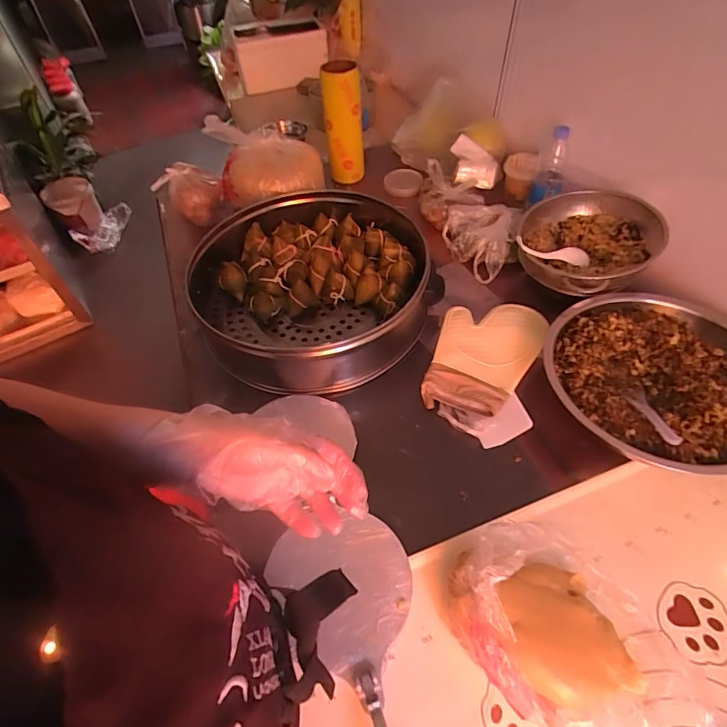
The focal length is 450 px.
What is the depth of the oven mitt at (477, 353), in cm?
81.6
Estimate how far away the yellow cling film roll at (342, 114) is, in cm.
115.7
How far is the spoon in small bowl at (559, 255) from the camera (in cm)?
85.8
